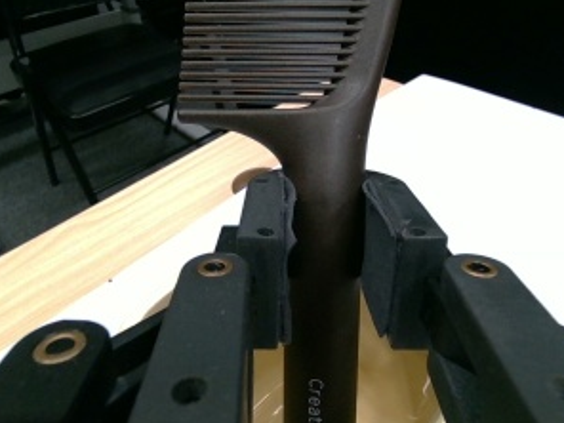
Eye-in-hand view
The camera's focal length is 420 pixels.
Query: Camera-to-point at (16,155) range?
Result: ~148.9 centimetres.
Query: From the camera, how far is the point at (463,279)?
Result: ~7.0 centimetres.
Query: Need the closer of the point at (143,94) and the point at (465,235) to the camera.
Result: The point at (465,235).
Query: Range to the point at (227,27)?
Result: ~9.7 centimetres.
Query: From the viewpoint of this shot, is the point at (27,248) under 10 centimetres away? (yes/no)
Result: No.
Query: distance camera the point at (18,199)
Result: ~131.2 centimetres.
